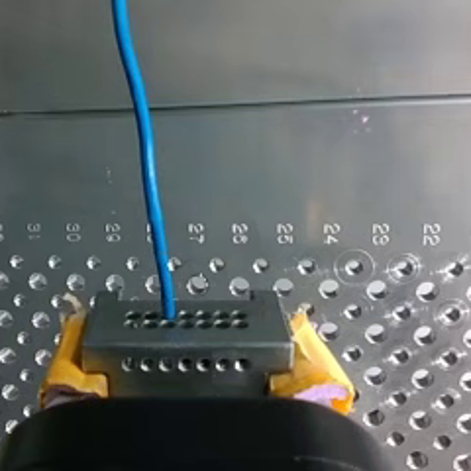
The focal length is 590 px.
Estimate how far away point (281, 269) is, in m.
0.265
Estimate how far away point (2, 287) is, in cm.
29.8
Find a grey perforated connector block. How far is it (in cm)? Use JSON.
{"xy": [210, 352], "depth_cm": 12.2}
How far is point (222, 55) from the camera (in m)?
0.251
